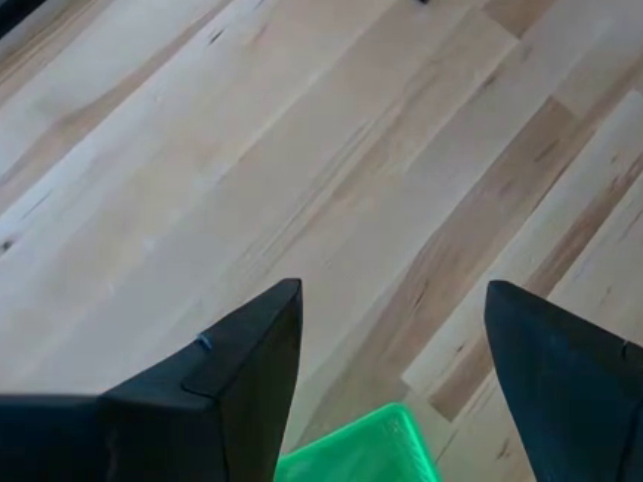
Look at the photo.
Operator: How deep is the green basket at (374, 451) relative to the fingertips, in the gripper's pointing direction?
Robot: 13.9 centimeters more.
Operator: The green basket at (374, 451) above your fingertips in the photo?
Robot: No.
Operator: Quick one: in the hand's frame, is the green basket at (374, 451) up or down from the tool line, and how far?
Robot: You'd move 18.7 centimeters down.
